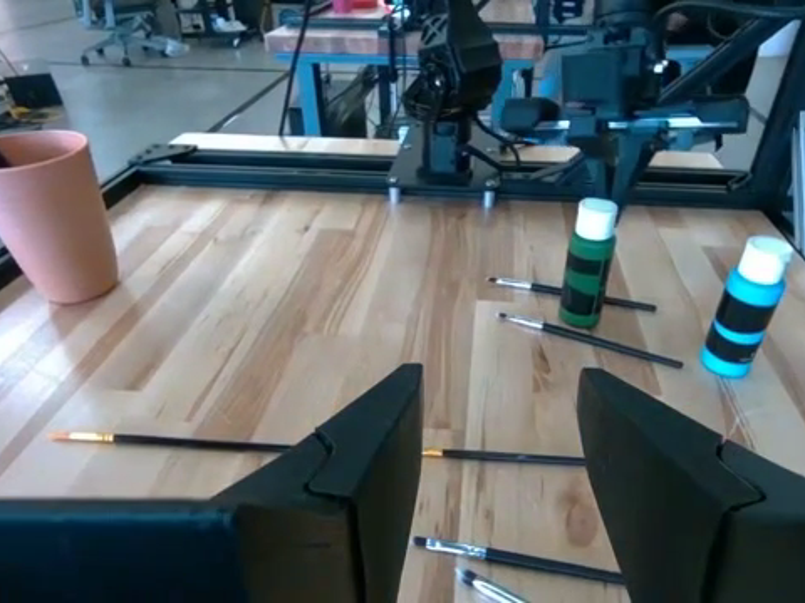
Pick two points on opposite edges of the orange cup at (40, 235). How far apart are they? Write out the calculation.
Actual size ~ 13.4 cm
Endpoints: (13, 134), (59, 302)
Size in pixels = sqrt((59 - 13)**2 + (302 - 134)**2) = 174 px
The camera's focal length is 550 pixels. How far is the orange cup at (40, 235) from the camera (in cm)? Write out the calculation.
Depth = focal length * actual size / size in pixels = 550 * 13.4 / 174 = 42.4 cm
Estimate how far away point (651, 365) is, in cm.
39.4
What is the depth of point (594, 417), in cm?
9.4
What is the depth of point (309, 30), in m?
1.497
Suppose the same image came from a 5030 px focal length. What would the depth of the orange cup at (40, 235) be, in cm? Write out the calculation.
Depth = focal length * actual size / size in pixels = 5030 * 13.4 / 174 = 387.4 cm
